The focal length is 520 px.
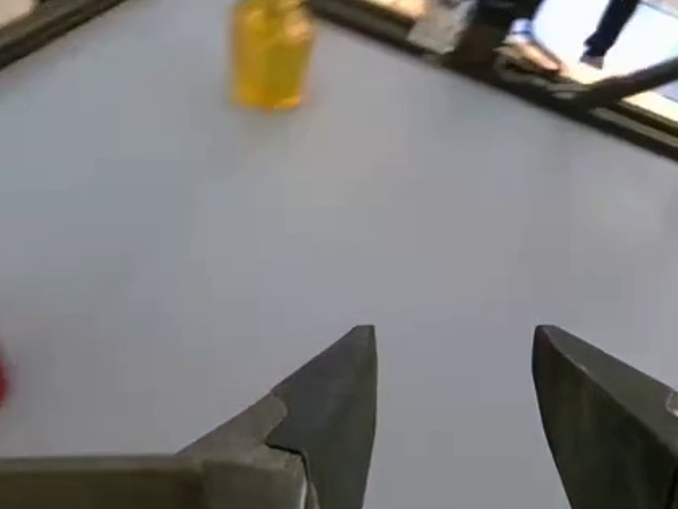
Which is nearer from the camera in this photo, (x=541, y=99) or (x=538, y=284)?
(x=538, y=284)

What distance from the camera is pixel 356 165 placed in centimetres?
46.7

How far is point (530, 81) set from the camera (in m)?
0.62

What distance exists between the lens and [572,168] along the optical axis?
542mm

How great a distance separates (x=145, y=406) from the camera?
29.4 centimetres

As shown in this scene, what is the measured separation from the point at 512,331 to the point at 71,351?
0.932 ft

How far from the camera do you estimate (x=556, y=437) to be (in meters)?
0.09

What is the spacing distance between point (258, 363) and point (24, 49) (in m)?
0.35

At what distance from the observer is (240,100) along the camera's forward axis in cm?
49.3

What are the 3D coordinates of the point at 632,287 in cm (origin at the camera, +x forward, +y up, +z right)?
(43.4, -2.9, 26.1)

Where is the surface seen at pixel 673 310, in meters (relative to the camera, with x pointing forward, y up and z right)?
(0.426, -0.049, 0.296)

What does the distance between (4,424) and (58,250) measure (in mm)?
113

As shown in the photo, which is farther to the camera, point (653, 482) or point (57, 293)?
point (57, 293)

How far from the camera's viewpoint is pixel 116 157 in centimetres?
41.5

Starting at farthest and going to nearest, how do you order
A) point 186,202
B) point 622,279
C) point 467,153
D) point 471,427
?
point 467,153
point 622,279
point 186,202
point 471,427

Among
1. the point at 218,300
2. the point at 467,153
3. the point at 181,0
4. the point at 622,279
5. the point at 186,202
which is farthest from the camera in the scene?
the point at 181,0

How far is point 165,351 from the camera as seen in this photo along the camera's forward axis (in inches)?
12.48

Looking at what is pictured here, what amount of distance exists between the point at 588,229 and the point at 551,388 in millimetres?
438

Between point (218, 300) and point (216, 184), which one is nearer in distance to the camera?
point (218, 300)

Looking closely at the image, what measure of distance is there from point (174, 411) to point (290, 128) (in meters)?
0.28

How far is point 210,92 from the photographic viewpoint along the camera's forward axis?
0.49 metres

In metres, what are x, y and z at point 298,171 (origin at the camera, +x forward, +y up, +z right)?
(0.444, 0.069, -0.032)

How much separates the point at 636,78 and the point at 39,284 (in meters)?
0.62
